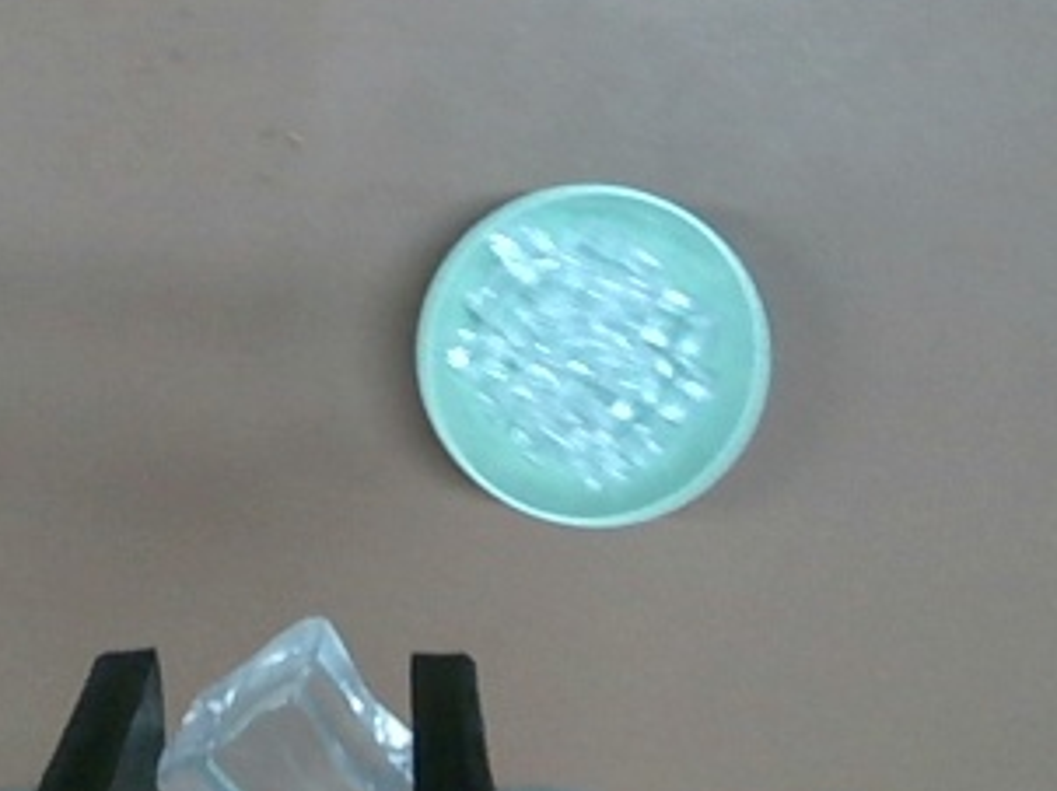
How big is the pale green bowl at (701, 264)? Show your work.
Real span ≈ 13.8 cm
Edges: (418, 357), (768, 357)
Apparent span = 768 - 418 = 350 px
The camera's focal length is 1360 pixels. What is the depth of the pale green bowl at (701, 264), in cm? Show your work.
Depth = focal length · real span / apparent span = 1360 · 13.8 / 350 = 53.6 cm
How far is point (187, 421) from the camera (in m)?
0.596
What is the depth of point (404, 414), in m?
0.589
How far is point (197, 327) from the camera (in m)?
0.593
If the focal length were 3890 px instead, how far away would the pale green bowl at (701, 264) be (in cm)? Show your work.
Depth = focal length · real span / apparent span = 3890 · 13.8 / 350 = 153.4 cm
